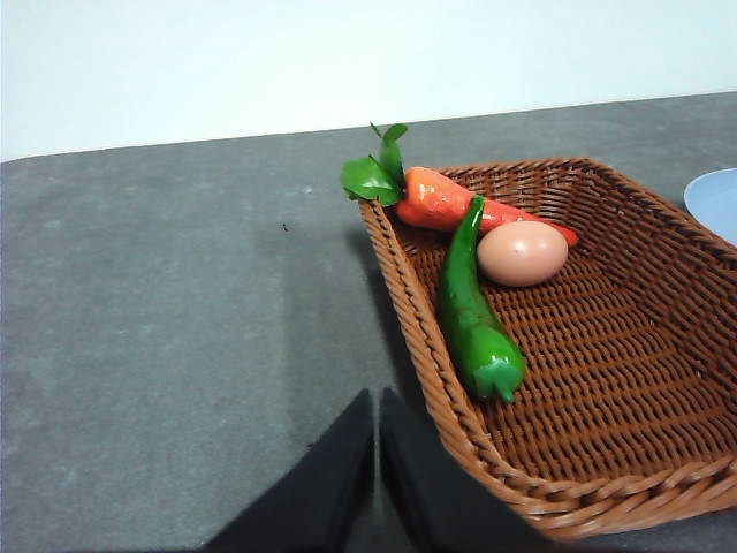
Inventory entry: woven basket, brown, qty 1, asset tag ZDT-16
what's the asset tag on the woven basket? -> The basket's asset tag is ZDT-16.
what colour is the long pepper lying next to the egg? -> The pepper is green.
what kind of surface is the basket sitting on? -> It's sitting on a flat, dark grey surface.
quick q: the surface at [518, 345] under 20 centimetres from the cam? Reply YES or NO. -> NO
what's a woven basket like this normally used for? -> Holding or serving food
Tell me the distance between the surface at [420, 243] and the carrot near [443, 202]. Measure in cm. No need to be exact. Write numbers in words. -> five centimetres
